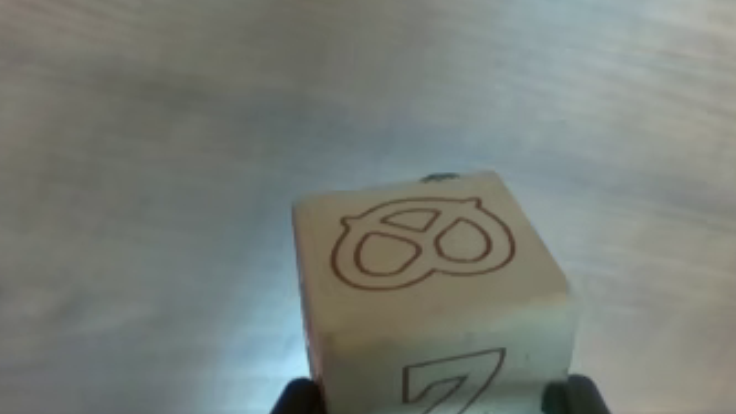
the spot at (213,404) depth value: 29.4 cm
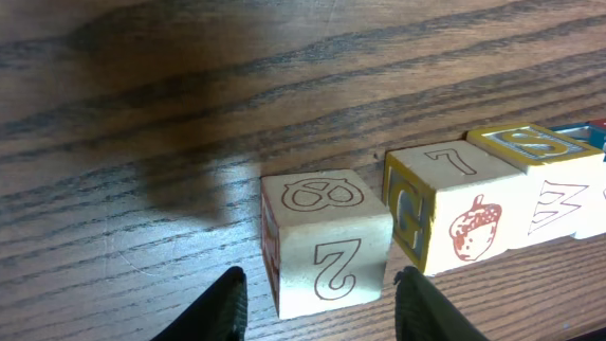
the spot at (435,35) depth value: 10.0 cm
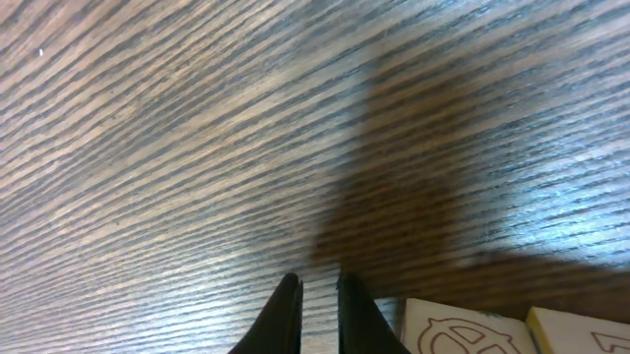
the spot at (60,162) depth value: 11.5 cm
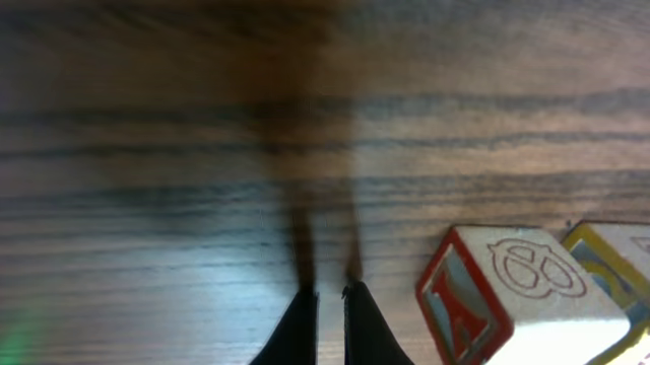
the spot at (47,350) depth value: 9.4 cm
